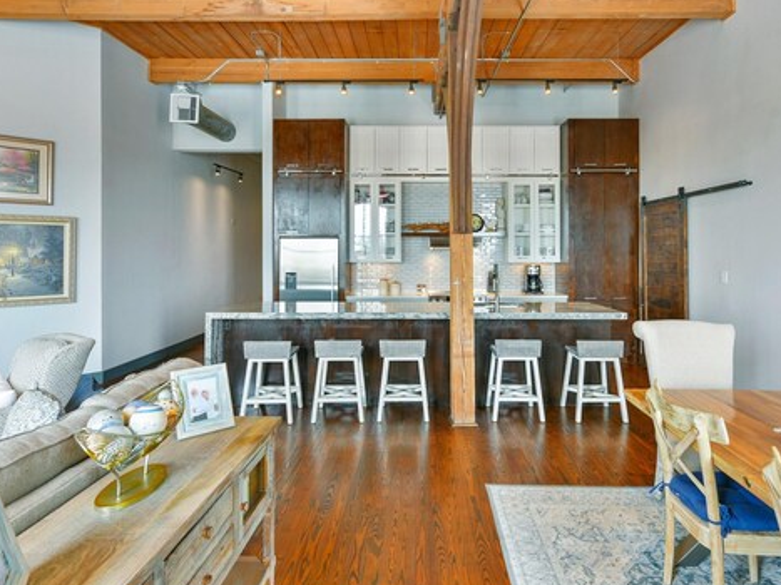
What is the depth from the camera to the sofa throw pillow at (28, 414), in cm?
190.8
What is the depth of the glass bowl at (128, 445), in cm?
128.4
